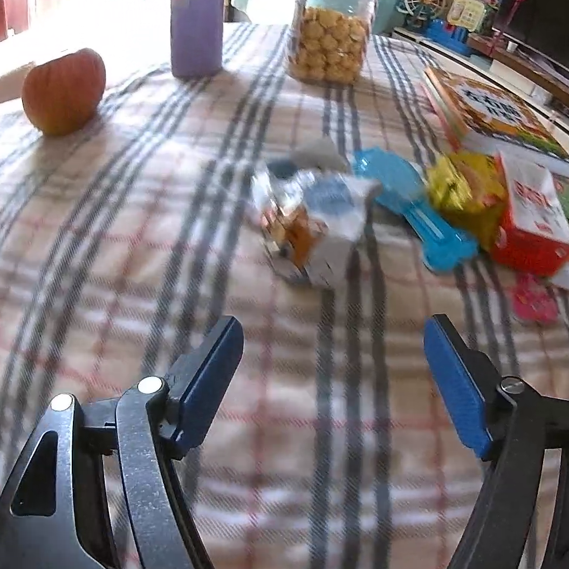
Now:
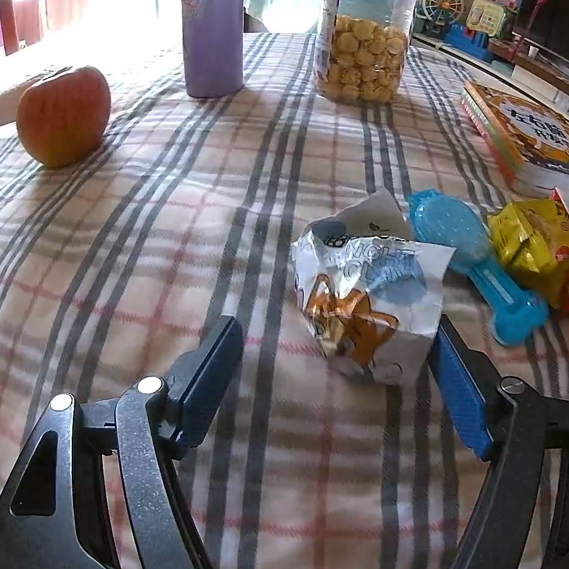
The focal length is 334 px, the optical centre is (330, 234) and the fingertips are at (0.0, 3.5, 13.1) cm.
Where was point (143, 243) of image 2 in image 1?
[131, 185]
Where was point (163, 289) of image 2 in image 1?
[145, 217]
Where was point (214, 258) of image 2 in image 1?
[188, 194]
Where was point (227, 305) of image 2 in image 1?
[197, 228]
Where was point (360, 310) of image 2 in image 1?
[298, 219]
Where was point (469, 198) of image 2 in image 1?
[414, 159]
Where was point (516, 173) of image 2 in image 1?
[462, 142]
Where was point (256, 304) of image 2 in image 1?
[220, 226]
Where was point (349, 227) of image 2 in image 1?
[298, 166]
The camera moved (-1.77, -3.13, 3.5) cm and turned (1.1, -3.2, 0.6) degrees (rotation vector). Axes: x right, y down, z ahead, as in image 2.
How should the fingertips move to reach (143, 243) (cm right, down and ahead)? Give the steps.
Same point in image 1: (131, 185)
Lens distortion: too large to triangulate
Estimated depth ≈ 15.8 cm
Right of the camera ≈ -9.9 cm
Down from the camera ≈ 0.5 cm
From the fingertips = (right, down, depth) − fingertips = (-9.9, 0.5, 15.8) − (0.0, 3.5, 13.1) = (-9.9, -3.0, 2.7) cm
Between the fingers? no
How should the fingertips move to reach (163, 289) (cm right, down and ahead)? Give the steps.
Same point in image 1: (145, 217)
Lens distortion: too large to triangulate
Estimated depth ≈ 14.1 cm
Right of the camera ≈ -7.8 cm
Down from the camera ≈ 2.6 cm
From the fingertips = (right, down, depth) − fingertips = (-7.8, 2.6, 14.1) − (0.0, 3.5, 13.1) = (-7.8, -0.9, 1.0) cm
Between the fingers? no
